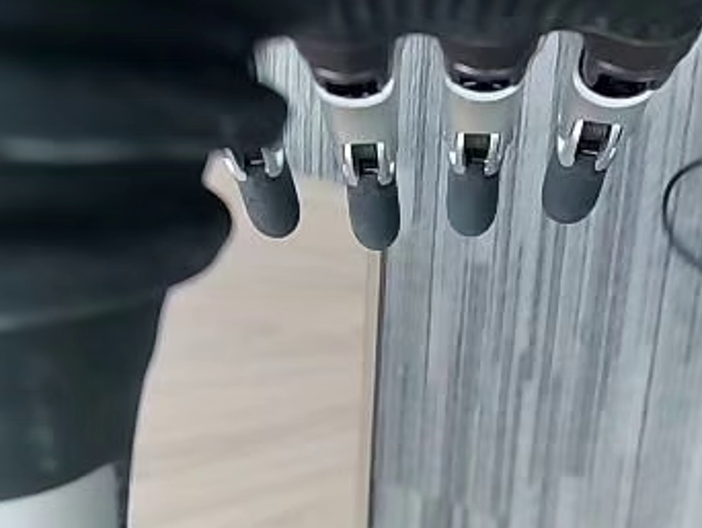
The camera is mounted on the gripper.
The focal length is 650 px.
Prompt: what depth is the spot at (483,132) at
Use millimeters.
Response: 153 millimeters

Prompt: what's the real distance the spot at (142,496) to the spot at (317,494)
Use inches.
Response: 9.5 inches

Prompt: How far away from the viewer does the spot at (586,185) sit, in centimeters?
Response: 16.7 centimeters

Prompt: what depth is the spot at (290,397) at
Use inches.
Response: 26.8 inches

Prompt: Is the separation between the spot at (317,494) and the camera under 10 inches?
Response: No

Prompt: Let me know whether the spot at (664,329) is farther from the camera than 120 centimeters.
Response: No

